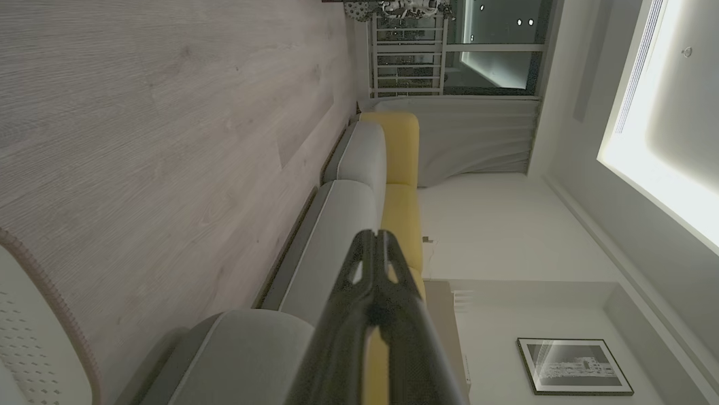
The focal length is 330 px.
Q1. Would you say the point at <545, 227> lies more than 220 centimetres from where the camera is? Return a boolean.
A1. true

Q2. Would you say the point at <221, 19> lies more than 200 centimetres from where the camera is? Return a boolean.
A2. false

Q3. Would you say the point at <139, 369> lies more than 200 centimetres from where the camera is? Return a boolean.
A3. false

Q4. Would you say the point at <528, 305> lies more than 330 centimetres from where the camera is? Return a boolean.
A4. false

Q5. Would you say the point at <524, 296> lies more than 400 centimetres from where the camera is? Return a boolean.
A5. false

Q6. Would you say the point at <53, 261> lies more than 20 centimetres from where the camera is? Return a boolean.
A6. true

